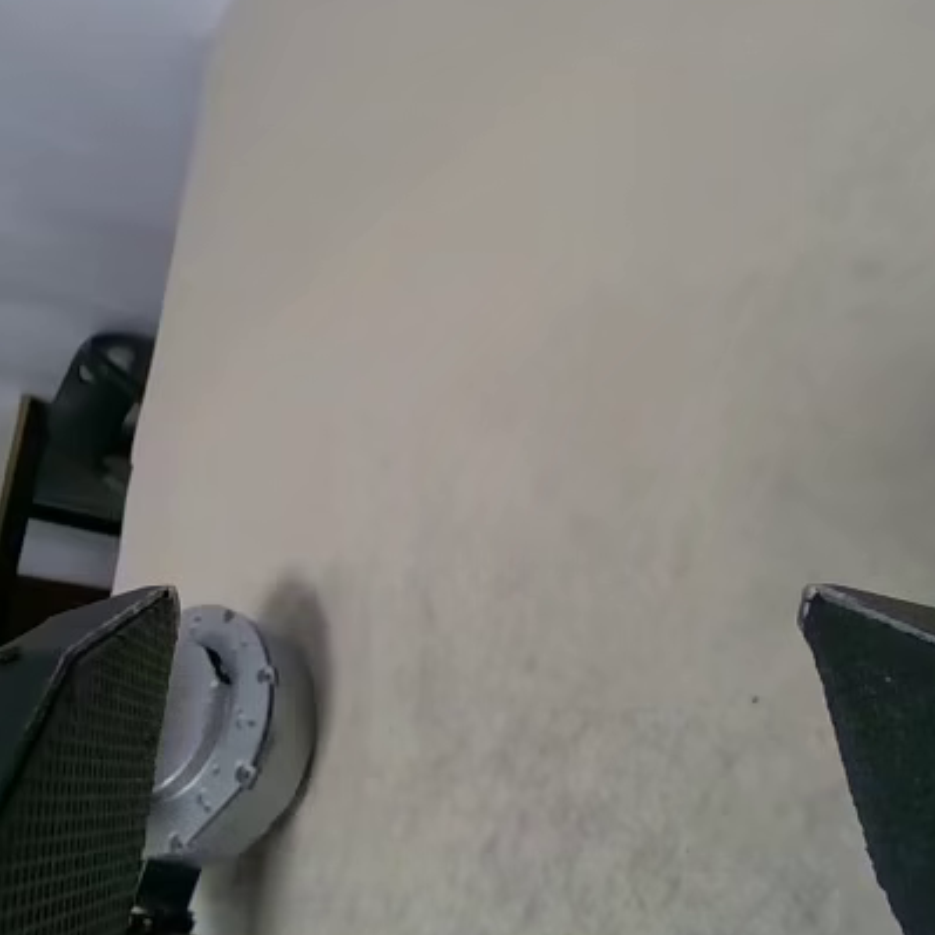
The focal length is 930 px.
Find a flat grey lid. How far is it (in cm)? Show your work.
Pixel: (205, 708)
Edges: (219, 862), (256, 623)
Size in pixels = sqrt((256 - 219)^2 + (862 - 623)^2) = 242 px
Actual size ≈ 8.3 cm
Depth = focal length * actual size / size in pixels = 930 * 8.3 / 242 = 31.9 cm
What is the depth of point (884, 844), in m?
0.087
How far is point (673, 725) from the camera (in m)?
0.190
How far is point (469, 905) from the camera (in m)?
0.233
